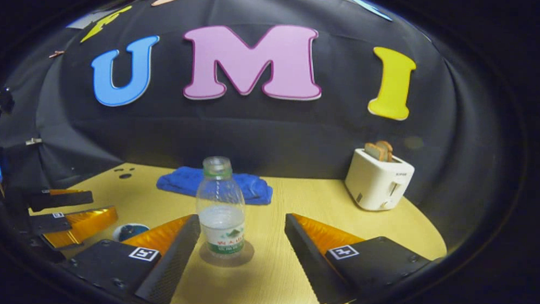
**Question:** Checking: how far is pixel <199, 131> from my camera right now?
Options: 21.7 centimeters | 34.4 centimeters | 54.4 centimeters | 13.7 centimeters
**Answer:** 54.4 centimeters

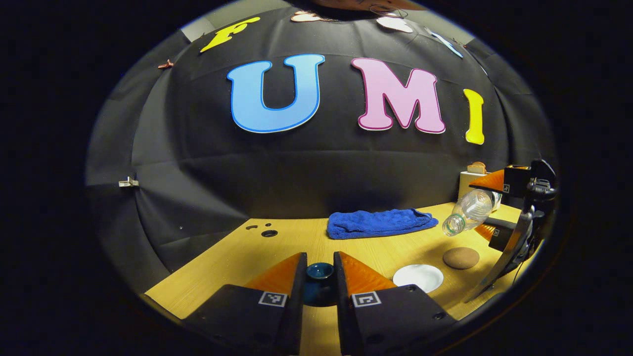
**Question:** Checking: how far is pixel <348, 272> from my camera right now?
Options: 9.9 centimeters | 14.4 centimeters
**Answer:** 9.9 centimeters

